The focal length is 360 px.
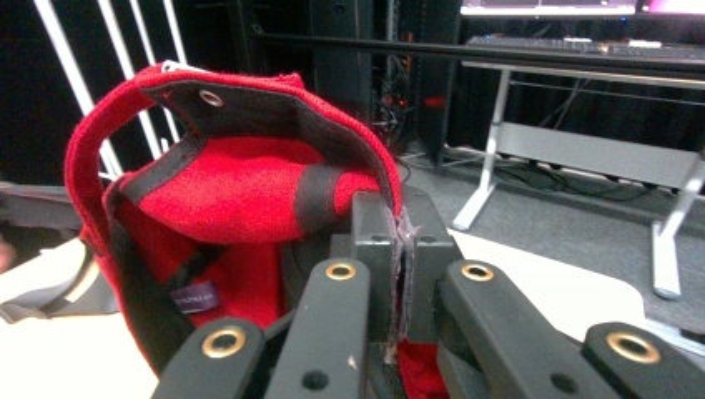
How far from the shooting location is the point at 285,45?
4.699 feet

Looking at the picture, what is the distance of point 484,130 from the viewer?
217.8 cm

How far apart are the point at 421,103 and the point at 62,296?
1.963 meters

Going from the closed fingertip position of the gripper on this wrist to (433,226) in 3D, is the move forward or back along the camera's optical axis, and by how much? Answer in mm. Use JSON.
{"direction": "back", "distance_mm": 26}

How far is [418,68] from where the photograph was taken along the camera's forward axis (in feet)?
6.896

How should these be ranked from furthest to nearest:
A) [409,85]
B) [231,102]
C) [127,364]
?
[409,85] → [127,364] → [231,102]

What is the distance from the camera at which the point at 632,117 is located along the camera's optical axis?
1.694m

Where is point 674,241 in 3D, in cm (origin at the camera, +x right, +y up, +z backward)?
(135.6, -18.1, -150.9)

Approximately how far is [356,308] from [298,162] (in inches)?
3.81

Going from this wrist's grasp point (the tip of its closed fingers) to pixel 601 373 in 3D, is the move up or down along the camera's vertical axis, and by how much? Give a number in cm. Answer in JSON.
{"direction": "down", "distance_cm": 1.9}

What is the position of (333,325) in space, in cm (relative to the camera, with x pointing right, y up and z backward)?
(-0.3, -2.0, -5.7)

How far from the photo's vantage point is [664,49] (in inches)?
46.46

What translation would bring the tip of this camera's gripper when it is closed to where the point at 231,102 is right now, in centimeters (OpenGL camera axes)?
(-4.9, 3.9, -0.7)

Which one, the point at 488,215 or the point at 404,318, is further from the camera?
the point at 488,215

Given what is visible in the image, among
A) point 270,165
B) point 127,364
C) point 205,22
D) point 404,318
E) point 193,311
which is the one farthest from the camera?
point 205,22

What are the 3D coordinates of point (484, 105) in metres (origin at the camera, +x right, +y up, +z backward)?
(0.775, 0.546, -2.106)

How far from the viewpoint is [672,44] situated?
4.169ft

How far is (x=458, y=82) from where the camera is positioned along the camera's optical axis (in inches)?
83.28

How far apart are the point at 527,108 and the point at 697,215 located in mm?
911

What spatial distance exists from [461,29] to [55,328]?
1647 millimetres

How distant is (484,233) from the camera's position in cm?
159.7

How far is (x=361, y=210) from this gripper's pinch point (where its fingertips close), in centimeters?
1.5

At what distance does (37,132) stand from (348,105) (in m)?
1.161

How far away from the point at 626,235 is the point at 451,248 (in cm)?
191.3

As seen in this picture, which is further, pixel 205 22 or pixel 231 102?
pixel 205 22

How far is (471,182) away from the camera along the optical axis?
6.583ft

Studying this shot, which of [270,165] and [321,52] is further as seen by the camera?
[321,52]
